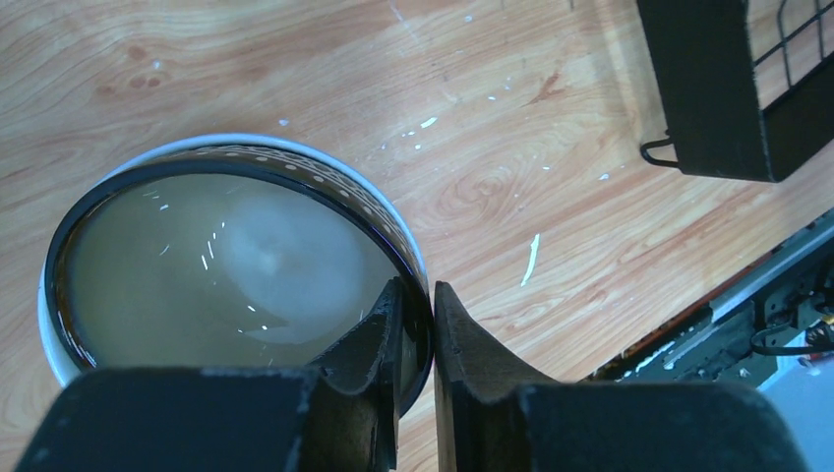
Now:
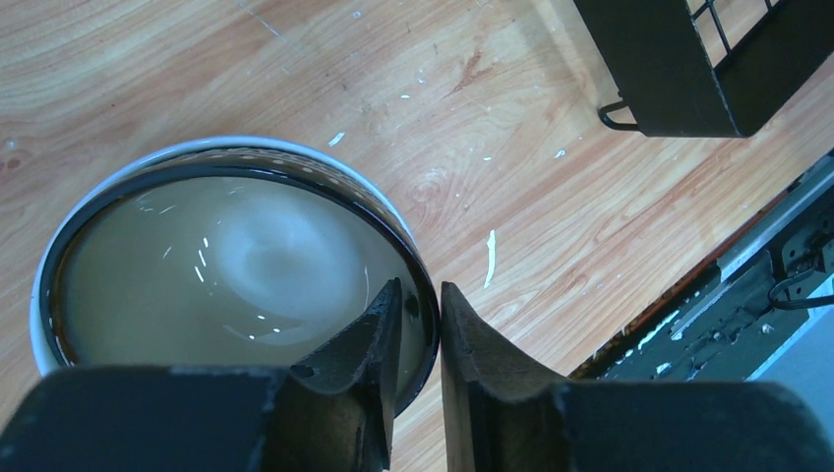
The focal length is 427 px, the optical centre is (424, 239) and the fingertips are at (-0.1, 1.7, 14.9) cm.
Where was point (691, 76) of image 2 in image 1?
[741, 118]
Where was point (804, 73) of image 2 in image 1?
[825, 138]
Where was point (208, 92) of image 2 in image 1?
[332, 57]
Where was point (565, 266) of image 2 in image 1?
[590, 280]
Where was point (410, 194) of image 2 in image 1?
[478, 185]
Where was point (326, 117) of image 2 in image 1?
[424, 101]
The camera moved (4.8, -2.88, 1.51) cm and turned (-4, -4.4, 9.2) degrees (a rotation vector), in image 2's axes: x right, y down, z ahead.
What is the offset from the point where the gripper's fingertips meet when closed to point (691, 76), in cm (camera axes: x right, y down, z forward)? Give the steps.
In image 1: (741, 118)
Lens distortion: small
Corrected for the turn = (741, 118) rotated by (4, 4.4, -9.2) degrees = (776, 19)
Shift in x = 776 − 691 = 85 px
Pixels from centre = 776 − 424 = 352 px
Depth = (focal length × move right − pixels from centre × move ahead) ÷ shift = (427 × 4.8 − 352 × 1.51) ÷ 85 = (2049.6 − 531.52) ÷ 85 = 1518.08 ÷ 85 = 17.9 cm
Right of the camera ≈ 11.4 cm
Down from the camera ≈ -7.0 cm
From the fingertips = (right, down, depth) − fingertips = (11.4, -7.0, 17.9) − (-0.1, 1.7, 14.9) = (11.5, -8.7, 3.0) cm
Would the fingertips close on that exact spot? no
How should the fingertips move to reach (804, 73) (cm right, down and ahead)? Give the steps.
In image 1: (825, 138)
Lens distortion: small
Corrected for the turn = (825, 138) rotated by (4, 4.4, -9.2) degrees = (876, 23)
Shift in x = 876 − 804 = 72 px
Pixels from centre = 876 − 424 = 452 px
Depth = (focal length × move right − pixels from centre × move ahead) ÷ shift = (427 × 4.8 − 452 × 1.51) ÷ 72 = (2049.6 − 682.52) ÷ 72 = 1367.08 ÷ 72 = 19.0 cm
Right of the camera ≈ 17.2 cm
Down from the camera ≈ -7.5 cm
From the fingertips = (right, down, depth) − fingertips = (17.2, -7.5, 19.0) − (-0.1, 1.7, 14.9) = (17.3, -9.2, 4.1) cm
Would the fingertips close on that exact spot? no
